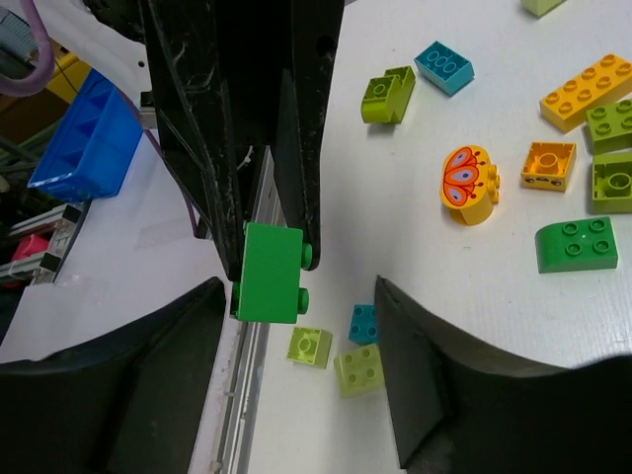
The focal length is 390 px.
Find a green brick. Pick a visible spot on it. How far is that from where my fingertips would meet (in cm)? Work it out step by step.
Where the fingertips would meet: pixel (299, 285), depth ≈ 14.9 cm
Green brick: pixel (571, 246), depth ≈ 27.1 cm
Forward = object depth − fingertip depth = 27.1 − 14.9 = 12.2 cm
Right of the fingertips ≈ 18.6 cm
Down from the fingertips ≈ -1.4 cm
Straight-line distance = √(forward² + right² + down²) = √(12.2² + 18.6² + (-1.4)²) = 22.3 cm
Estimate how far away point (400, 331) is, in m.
0.108
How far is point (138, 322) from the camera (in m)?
0.098
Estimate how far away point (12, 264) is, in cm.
79.5
